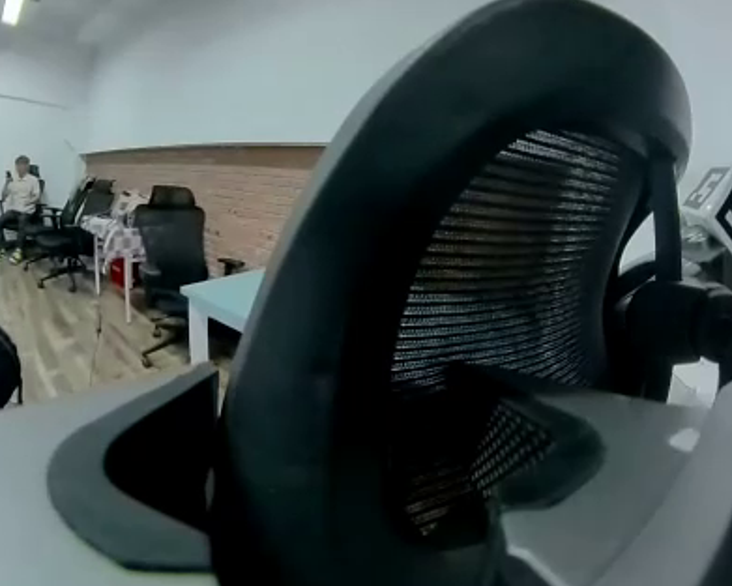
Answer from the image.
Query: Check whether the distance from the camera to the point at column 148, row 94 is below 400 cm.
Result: Yep.
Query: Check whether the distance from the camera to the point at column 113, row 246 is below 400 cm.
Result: Yep.
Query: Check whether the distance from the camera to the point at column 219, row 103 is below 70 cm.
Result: Nope.
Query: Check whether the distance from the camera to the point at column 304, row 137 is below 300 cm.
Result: Yep.
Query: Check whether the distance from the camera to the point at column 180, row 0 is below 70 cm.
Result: Nope.
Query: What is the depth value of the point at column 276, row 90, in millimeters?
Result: 1377 mm.
